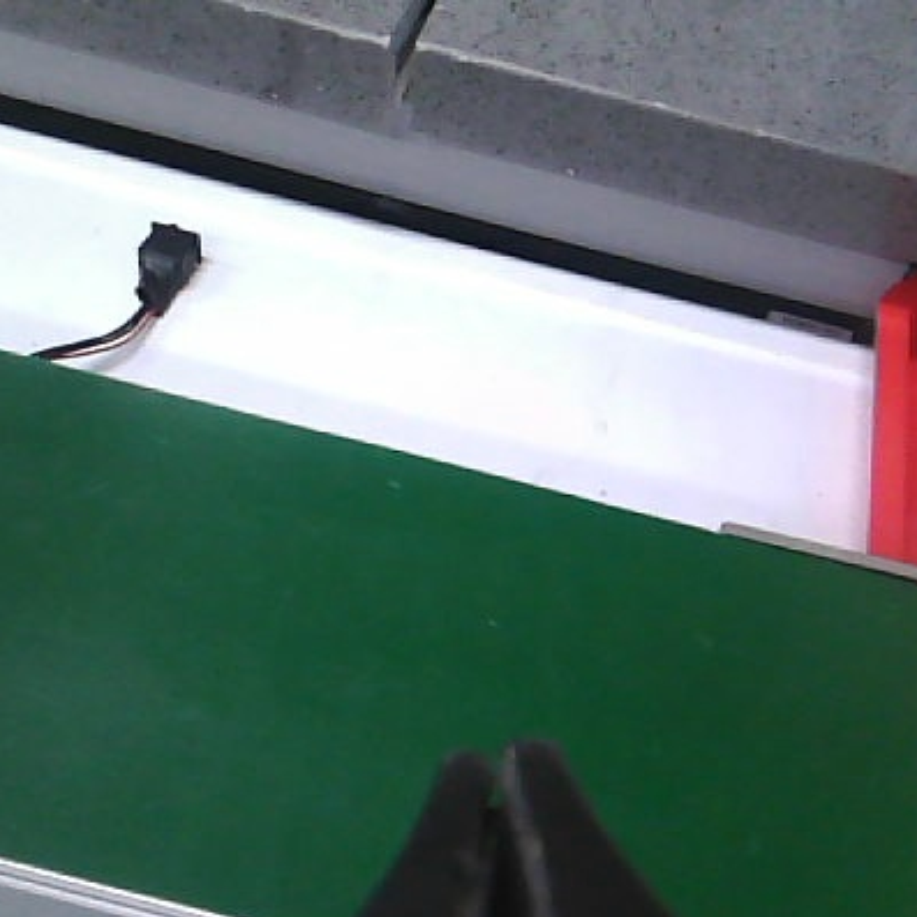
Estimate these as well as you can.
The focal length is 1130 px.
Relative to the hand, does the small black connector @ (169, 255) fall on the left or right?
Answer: Left
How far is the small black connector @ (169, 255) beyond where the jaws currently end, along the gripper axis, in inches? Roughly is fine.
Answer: Approximately 15 in
